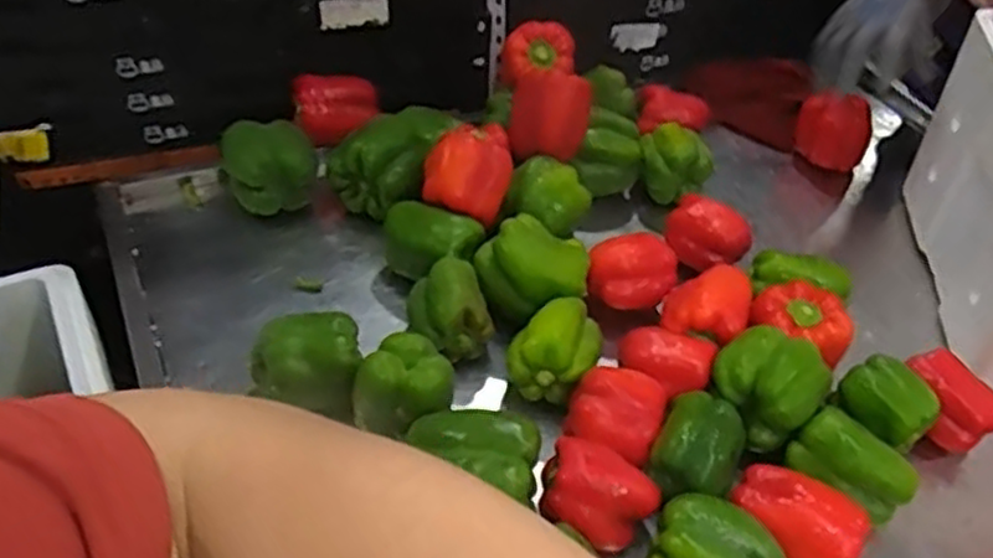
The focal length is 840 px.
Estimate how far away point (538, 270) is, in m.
0.797
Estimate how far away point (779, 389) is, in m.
0.713
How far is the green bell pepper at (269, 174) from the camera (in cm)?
93.6
